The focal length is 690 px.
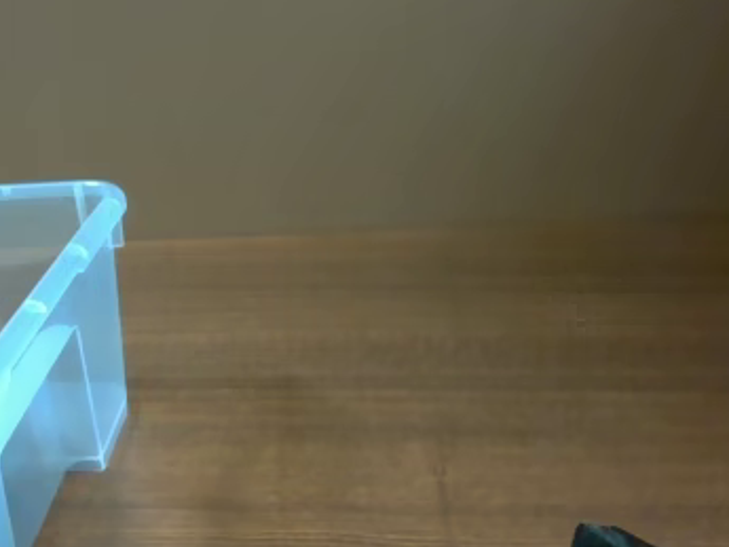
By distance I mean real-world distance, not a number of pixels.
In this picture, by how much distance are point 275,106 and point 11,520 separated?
0.40 metres

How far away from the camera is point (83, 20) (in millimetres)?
521

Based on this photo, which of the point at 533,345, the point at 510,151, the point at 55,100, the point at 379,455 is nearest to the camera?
the point at 379,455

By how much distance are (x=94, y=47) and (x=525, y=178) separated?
1.244 ft

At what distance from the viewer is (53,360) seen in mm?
278

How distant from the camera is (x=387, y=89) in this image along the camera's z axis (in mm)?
576

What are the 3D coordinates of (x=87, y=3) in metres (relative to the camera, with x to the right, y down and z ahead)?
(-0.216, -0.212, 0.516)

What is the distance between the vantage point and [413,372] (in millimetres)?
438

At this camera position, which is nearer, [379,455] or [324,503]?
[324,503]

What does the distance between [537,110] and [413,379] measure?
0.28m

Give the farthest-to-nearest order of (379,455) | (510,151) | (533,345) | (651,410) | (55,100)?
1. (510,151)
2. (55,100)
3. (533,345)
4. (651,410)
5. (379,455)

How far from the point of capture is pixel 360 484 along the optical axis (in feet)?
1.15

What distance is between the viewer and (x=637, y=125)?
24.27 inches

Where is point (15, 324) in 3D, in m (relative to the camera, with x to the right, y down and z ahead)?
(-0.131, 0.019, 0.242)

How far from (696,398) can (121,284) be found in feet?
1.34

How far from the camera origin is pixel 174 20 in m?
0.53

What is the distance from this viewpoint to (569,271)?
1.846 feet

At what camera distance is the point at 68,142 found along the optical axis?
0.56 m

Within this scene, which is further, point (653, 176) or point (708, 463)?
point (653, 176)

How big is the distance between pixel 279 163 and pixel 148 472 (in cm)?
31.8

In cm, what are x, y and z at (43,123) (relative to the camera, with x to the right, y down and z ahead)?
(-27.3, -12.9, 55.5)

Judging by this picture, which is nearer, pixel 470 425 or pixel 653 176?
pixel 470 425

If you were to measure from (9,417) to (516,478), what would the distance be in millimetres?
247
